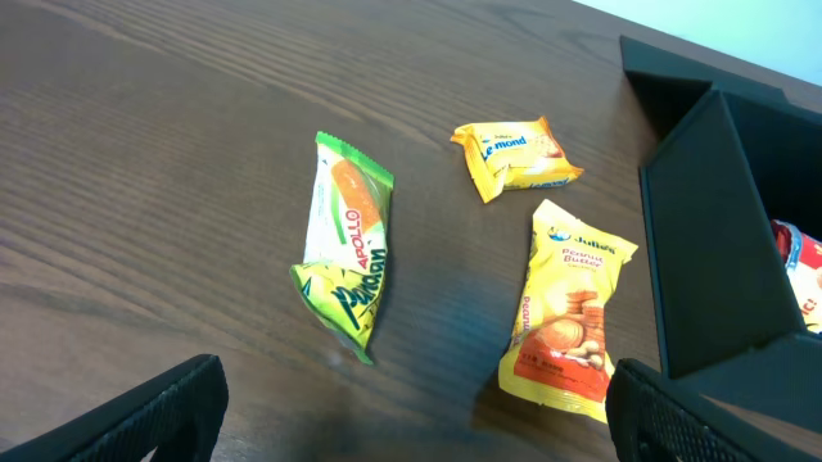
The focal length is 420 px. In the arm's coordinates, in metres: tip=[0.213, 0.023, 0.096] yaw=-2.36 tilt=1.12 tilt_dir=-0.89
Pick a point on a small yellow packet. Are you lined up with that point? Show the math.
Small yellow packet: at (338, 276)
Where the gripper would land if lowered vertically: (359, 457)
Offset right in the picture ≈ -0.020 m
Offset up in the picture ≈ 0.071 m
Picture right, in the arm's axes = (cos(yaw), sin(yaw)) = (cos(-2.36), sin(-2.36)) = (-0.710, -0.704)
Picture up, in the arm's axes = (-sin(yaw), cos(yaw)) = (0.704, -0.710)
Move = offset right × picture right + offset up × picture up = -0.020 × (-0.710, -0.704) + 0.071 × (0.704, -0.710) = (0.064, -0.036) m
Goal = tip + move = (0.213, 0.023) + (0.064, -0.036) = (0.277, -0.013) m
Length of the move = √(0.064² + (-0.036)²) = 0.073 m
Lined up (within 0.02 m)? 0.073 ≥ 0.02, so no
